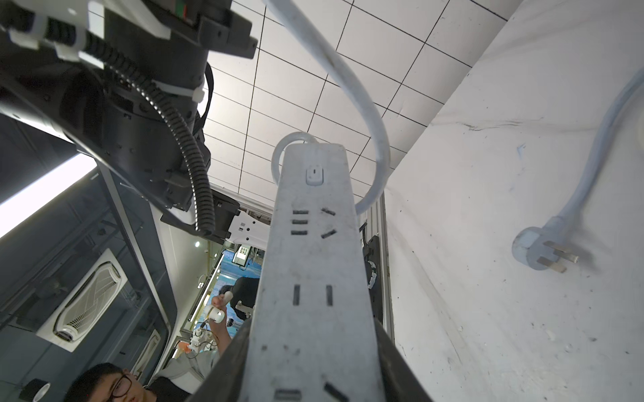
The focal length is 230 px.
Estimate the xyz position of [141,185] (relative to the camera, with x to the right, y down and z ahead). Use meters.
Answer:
(-0.131, -0.011, 0.172)

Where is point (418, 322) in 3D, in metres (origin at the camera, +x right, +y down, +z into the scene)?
(0.163, 0.175, 0.348)

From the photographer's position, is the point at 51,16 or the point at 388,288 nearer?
the point at 51,16

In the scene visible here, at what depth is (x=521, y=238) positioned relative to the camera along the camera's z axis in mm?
214

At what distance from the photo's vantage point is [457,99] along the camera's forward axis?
447mm

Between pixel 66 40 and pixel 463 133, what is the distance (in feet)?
1.569

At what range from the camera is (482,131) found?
0.351 meters

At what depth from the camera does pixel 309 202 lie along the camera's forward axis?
0.122 metres

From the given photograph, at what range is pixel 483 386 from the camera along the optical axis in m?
0.232

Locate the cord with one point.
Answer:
(592, 166)

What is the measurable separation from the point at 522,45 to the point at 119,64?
1.599 feet

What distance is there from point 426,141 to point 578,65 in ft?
0.841

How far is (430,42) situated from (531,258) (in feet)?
1.436

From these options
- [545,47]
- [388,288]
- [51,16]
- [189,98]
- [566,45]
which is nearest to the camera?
[51,16]

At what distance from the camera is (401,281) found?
16.57 inches

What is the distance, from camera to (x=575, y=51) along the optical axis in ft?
0.838

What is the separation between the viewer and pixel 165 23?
124mm

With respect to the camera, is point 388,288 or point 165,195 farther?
point 388,288
